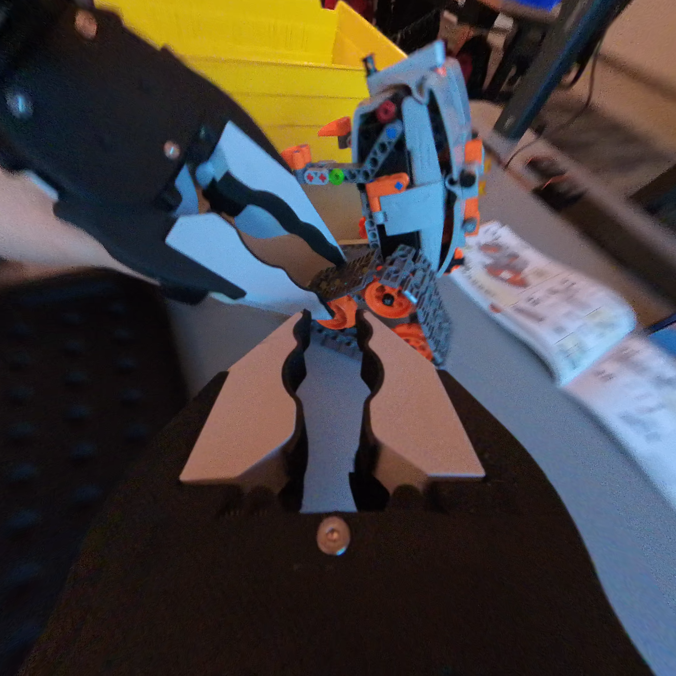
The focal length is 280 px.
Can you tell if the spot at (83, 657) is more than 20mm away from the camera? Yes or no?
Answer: yes
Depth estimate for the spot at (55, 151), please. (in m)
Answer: Its depth is about 0.094m.
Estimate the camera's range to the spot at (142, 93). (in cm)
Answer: Depth: 11.1cm.
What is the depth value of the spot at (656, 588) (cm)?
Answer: It's about 17.3cm away.
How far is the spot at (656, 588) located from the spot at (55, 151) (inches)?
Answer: Roughly 14.5in.
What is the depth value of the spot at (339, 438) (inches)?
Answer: Roughly 7.4in.
